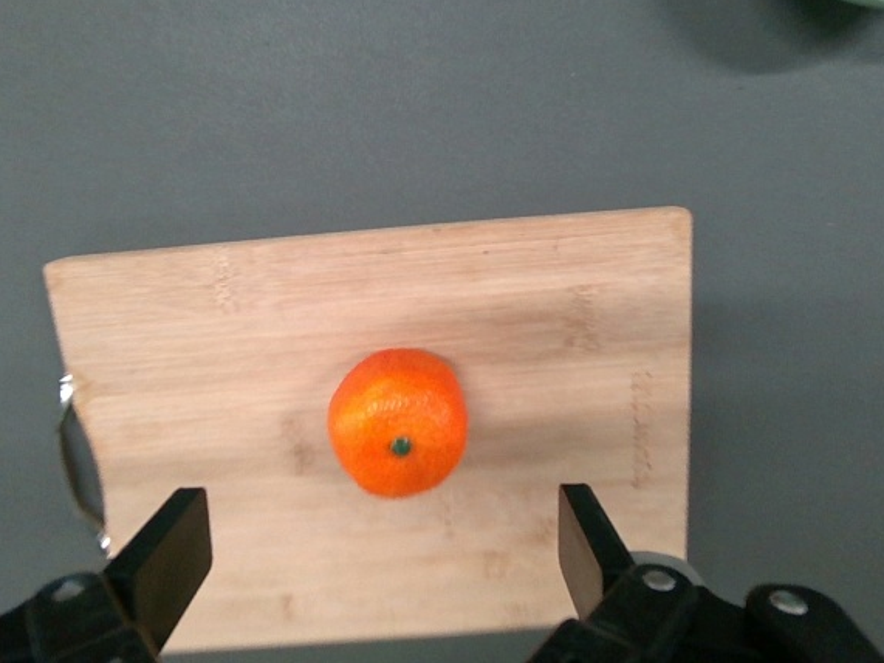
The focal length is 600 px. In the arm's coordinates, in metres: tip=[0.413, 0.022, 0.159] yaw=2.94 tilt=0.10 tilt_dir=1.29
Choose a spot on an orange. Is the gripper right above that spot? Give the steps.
Orange: at (397, 423)
Going straight down, the gripper lands at: (402, 391)
Offset right in the picture ≈ -0.003 m
Offset up in the picture ≈ -0.013 m
Picture right, in the arm's axes = (cos(yaw), sin(yaw)) = (cos(2.94), sin(2.94)) = (-0.980, 0.200)
Picture up, in the arm's axes = (-sin(yaw), cos(yaw)) = (-0.200, -0.980)
Move = offset right · picture right + offset up · picture up = -0.003 · (-0.980, 0.200) + (-0.013) · (-0.200, -0.980) = (0.006, 0.012) m
New position = tip + move = (0.413, 0.022) + (0.006, 0.012) = (0.419, 0.034) m
Distance to move = √(0.006² + 0.012²) = 0.013 m
Lined up (within 0.02 m)? 0.013 < 0.02, so yes
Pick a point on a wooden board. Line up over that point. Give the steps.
Wooden board: at (208, 353)
Going straight down, the gripper lands at: (402, 391)
Offset right in the picture ≈ -0.105 m
Offset up in the picture ≈ 0.006 m
Picture right, in the arm's axes = (cos(yaw), sin(yaw)) = (cos(2.94), sin(2.94)) = (-0.980, 0.200)
Picture up, in the arm's axes = (-sin(yaw), cos(yaw)) = (-0.200, -0.980)
Move = offset right · picture right + offset up · picture up = -0.105 · (-0.980, 0.200) + 0.006 · (-0.200, -0.980) = (0.102, -0.027) m
New position = tip + move = (0.413, 0.022) + (0.102, -0.027) = (0.515, -0.005) m
Distance to move = √(0.102² + (-0.027)²) = 0.106 m
Lined up before moving (within 0.02 m)? 0.106 ≥ 0.02, so no
